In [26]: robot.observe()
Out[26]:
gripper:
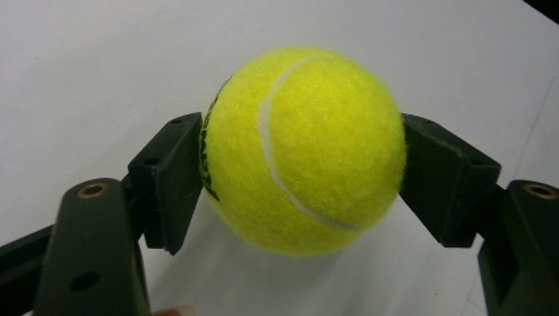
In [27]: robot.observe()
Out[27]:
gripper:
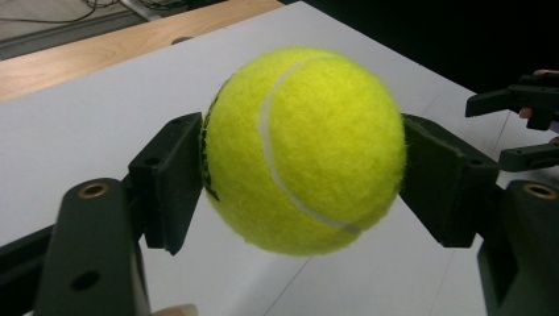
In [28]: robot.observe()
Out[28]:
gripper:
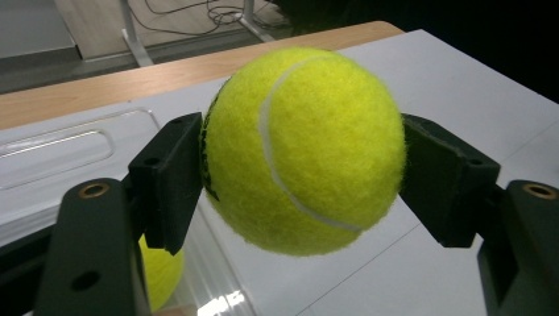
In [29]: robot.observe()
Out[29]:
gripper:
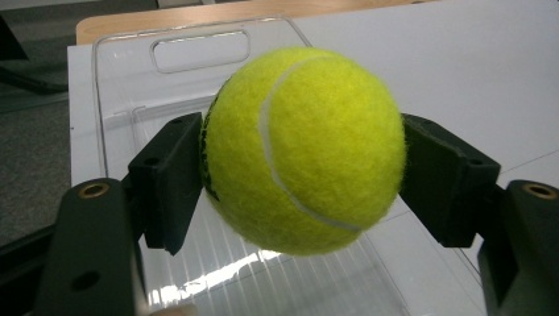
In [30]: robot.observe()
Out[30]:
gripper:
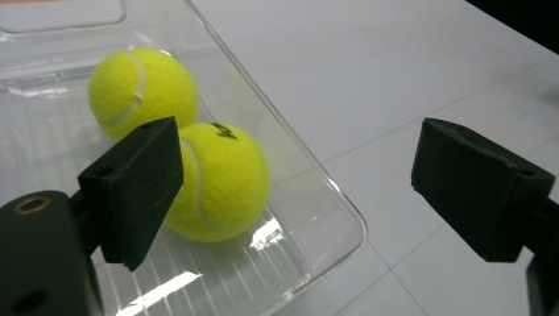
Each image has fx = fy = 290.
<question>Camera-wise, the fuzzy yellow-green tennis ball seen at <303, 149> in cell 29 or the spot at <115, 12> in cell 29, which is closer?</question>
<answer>The fuzzy yellow-green tennis ball seen at <303, 149> in cell 29</answer>
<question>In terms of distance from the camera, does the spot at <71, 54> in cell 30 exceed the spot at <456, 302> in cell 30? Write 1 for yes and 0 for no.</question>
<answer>1</answer>
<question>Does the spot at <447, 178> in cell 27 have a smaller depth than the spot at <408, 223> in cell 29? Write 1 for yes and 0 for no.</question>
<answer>1</answer>
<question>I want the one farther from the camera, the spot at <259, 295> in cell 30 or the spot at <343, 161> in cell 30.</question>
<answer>The spot at <343, 161> in cell 30</answer>
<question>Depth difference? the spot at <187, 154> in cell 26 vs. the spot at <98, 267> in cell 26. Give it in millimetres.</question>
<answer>40 millimetres</answer>
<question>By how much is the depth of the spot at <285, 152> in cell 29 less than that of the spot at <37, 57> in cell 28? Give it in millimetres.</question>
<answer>1323 millimetres</answer>
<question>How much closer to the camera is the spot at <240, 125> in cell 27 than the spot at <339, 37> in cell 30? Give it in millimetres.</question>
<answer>291 millimetres</answer>
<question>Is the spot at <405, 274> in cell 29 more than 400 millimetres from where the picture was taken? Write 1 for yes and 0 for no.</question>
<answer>0</answer>
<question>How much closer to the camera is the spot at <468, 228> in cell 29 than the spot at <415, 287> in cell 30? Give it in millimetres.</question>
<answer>107 millimetres</answer>
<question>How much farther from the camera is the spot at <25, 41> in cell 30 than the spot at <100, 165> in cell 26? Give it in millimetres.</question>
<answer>127 millimetres</answer>
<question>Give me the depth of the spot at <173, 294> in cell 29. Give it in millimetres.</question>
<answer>182 millimetres</answer>
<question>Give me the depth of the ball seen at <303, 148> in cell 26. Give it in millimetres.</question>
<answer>77 millimetres</answer>
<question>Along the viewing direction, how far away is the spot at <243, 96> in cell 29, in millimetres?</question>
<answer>85 millimetres</answer>
